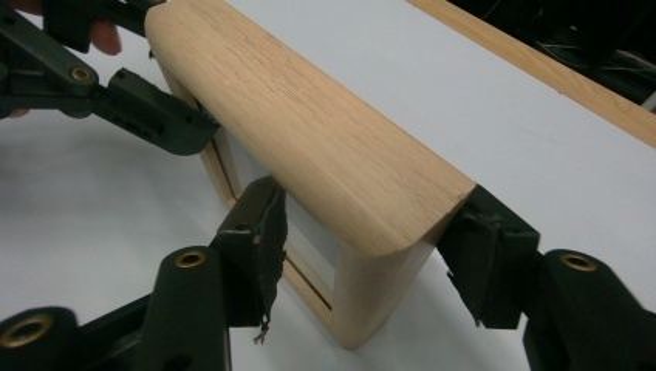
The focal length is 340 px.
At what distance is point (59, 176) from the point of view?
0.21 metres

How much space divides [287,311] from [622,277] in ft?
0.66

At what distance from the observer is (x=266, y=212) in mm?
76

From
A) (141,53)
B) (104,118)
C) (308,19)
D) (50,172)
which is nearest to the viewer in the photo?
(104,118)

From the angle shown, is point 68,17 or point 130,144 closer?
point 68,17

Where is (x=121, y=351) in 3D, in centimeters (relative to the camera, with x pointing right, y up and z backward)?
(-3.7, -3.0, -6.0)

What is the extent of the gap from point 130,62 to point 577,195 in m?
0.38

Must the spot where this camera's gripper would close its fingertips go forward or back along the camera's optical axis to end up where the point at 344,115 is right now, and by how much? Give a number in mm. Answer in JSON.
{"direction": "back", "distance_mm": 28}

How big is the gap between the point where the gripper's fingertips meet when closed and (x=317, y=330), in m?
0.09

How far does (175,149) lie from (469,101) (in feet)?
0.84

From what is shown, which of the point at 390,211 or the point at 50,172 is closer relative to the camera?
the point at 390,211

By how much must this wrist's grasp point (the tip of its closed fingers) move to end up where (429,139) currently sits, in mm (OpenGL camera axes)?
(71, 42, -151)

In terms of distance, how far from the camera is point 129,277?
177 mm

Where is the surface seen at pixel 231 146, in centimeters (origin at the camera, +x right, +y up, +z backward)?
(-4.2, 1.7, -14.5)

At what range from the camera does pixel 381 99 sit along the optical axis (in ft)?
0.95

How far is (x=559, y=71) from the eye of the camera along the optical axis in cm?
38.4

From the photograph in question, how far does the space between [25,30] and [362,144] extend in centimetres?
11.7

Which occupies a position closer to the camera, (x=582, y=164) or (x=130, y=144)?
(x=130, y=144)

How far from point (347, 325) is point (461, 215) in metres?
0.07

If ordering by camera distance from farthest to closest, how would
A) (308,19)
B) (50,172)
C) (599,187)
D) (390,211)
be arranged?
(308,19) > (599,187) > (50,172) > (390,211)

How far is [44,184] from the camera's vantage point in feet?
0.69

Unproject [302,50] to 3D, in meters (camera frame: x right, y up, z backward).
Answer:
(-0.025, 0.133, -0.330)

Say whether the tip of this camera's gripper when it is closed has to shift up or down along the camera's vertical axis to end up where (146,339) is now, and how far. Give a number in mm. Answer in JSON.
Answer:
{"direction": "down", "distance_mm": 16}

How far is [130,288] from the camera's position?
0.17 meters

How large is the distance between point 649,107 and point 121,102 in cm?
172.8

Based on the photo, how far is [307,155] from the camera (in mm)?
78

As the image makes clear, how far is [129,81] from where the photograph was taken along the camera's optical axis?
0.12 m
